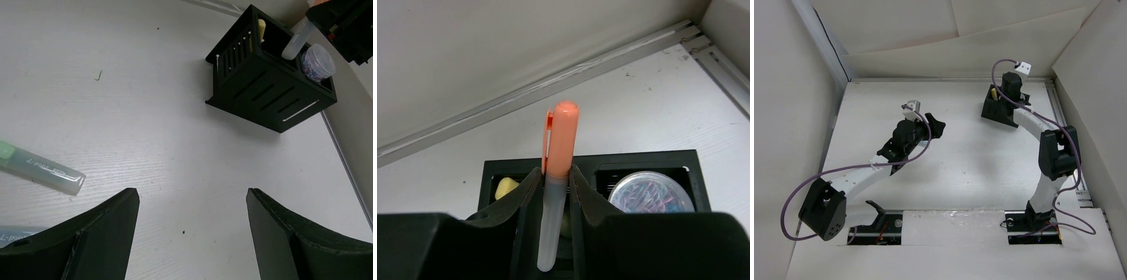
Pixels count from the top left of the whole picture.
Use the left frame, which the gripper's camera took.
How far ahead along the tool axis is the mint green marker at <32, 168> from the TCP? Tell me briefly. Approximately 9 cm.
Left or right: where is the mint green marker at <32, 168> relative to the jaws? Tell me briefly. Should be left.
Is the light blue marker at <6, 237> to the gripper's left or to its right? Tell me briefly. Left, judging by the image.
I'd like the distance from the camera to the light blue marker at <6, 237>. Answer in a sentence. It's 24 cm away.
